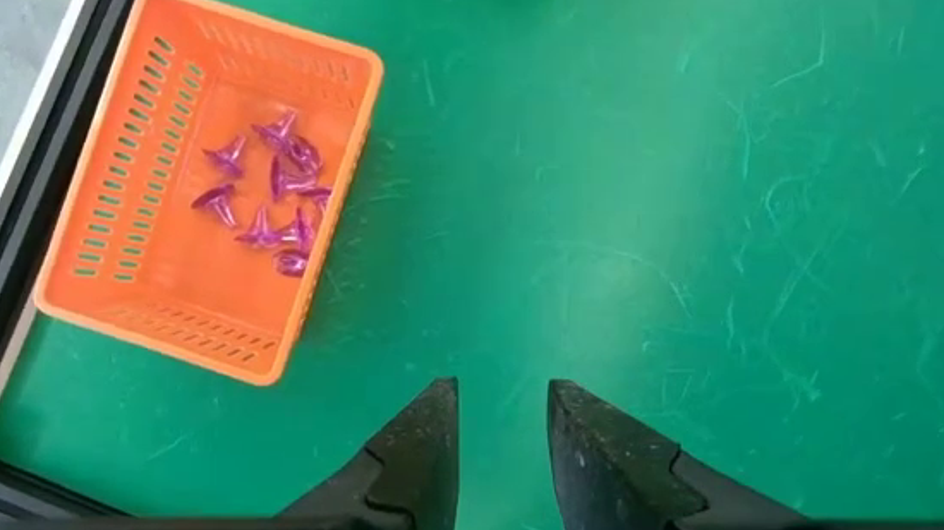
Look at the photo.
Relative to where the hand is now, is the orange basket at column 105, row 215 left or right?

left

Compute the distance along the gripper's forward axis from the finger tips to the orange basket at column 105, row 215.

15.9 cm

